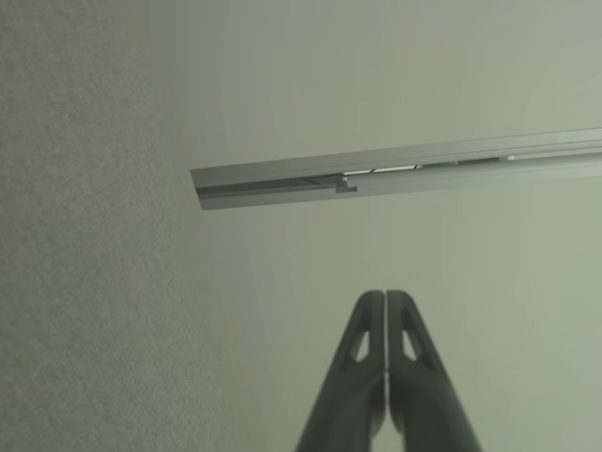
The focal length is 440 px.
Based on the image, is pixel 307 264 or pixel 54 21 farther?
pixel 307 264

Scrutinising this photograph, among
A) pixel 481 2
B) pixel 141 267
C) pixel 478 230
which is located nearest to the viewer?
pixel 141 267

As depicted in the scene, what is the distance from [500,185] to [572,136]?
0.423 feet

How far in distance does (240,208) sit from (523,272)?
496 mm

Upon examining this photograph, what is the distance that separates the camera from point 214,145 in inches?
28.04

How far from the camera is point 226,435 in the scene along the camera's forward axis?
38.2 cm

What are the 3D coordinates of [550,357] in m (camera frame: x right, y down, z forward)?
(0.474, 0.251, 0.740)

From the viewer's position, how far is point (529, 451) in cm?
81.8

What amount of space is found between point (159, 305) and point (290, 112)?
440mm

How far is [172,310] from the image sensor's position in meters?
0.322

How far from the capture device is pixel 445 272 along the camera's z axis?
73.0 cm

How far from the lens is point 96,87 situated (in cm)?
28.1

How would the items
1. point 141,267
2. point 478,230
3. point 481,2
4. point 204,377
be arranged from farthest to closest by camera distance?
point 478,230, point 481,2, point 204,377, point 141,267

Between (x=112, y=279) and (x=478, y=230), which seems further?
(x=478, y=230)

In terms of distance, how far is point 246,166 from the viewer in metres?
0.720

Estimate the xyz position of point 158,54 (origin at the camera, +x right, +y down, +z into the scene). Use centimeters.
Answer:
(-19.2, -23.6, 67.7)

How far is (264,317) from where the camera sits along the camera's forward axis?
2.664ft

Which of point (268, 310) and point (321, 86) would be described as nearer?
point (321, 86)

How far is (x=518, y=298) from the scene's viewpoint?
719 millimetres

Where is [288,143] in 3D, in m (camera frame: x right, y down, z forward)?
(-0.015, -0.124, 0.695)

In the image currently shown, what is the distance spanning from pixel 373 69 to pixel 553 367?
25.01 inches

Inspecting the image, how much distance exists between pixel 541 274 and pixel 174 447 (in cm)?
65.0

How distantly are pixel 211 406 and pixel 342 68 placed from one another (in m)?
0.488
